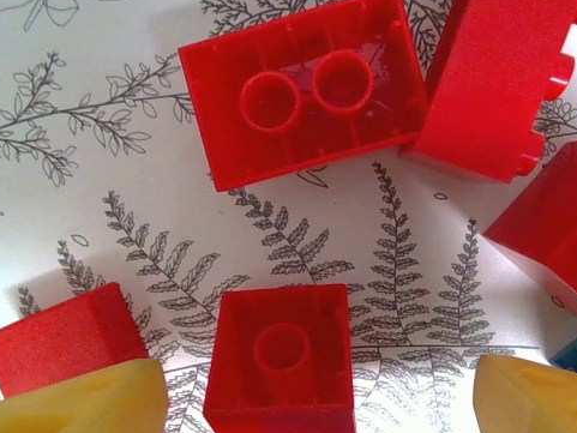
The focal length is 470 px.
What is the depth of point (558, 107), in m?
0.116
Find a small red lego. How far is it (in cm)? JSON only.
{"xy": [86, 332], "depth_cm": 11.3}
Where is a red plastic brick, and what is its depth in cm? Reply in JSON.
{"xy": [278, 395], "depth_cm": 9.9}
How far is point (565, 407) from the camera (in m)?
0.069
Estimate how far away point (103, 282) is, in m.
0.128
